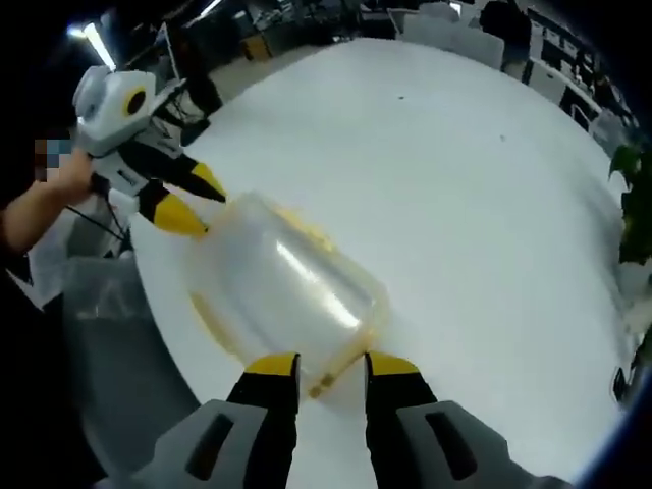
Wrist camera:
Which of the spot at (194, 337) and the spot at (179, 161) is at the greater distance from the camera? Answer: the spot at (194, 337)
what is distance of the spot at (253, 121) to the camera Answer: 39.8 centimetres
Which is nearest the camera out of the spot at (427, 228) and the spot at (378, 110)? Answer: the spot at (427, 228)
